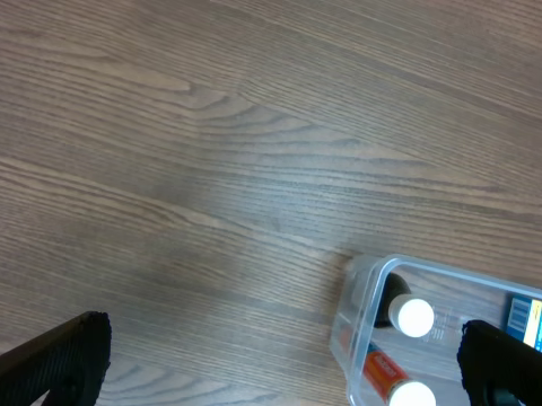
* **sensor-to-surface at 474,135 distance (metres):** 0.414
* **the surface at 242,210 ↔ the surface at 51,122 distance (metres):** 0.200
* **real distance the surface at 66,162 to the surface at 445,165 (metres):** 0.397
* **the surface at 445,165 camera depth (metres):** 0.408
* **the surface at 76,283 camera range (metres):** 0.355
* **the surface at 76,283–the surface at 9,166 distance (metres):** 0.126
